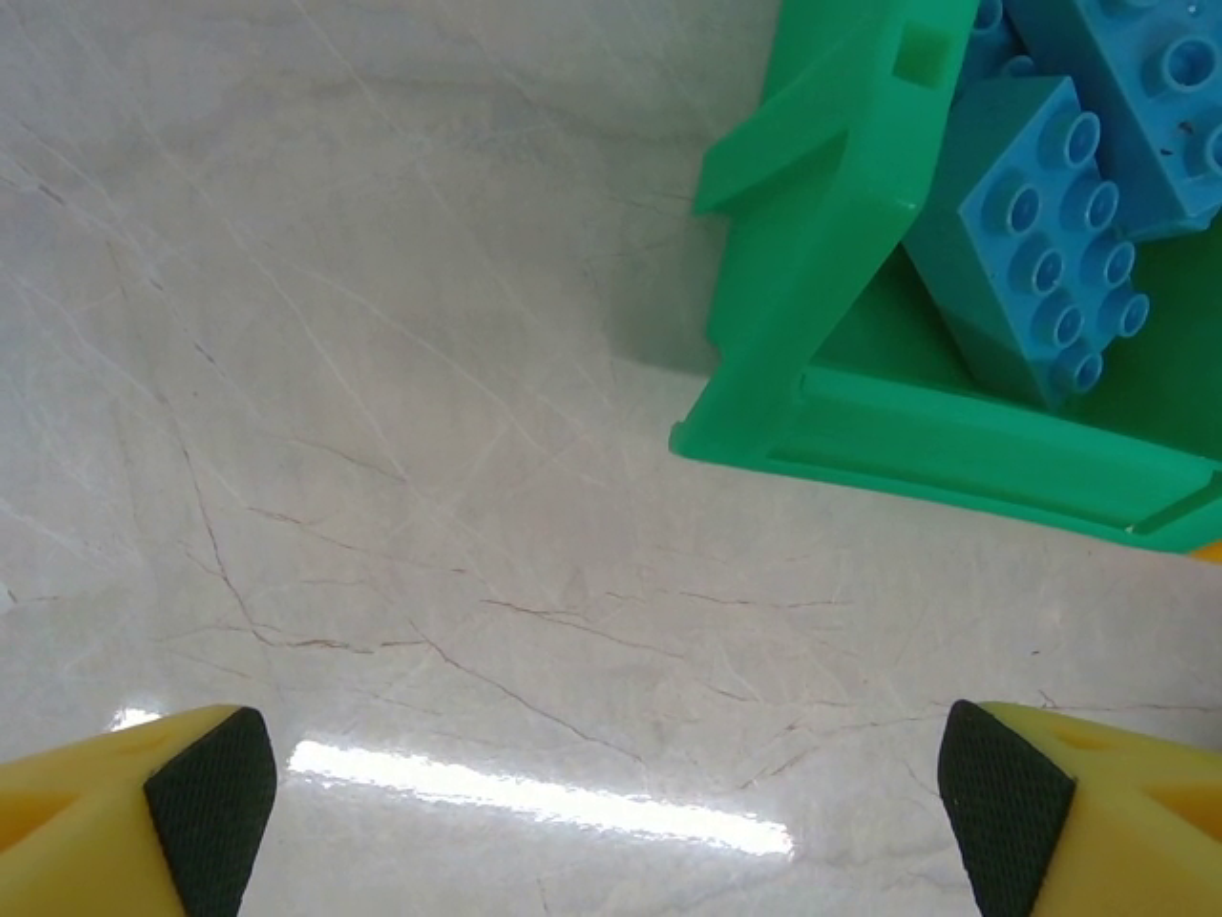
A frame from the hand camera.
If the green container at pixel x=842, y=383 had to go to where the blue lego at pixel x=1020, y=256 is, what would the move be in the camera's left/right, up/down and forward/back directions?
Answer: Right by 3.7 centimeters / up by 2.5 centimeters / forward by 1.0 centimeters
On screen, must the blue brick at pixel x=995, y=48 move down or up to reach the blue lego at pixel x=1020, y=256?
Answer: Down
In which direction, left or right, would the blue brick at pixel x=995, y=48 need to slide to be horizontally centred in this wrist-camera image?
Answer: Left
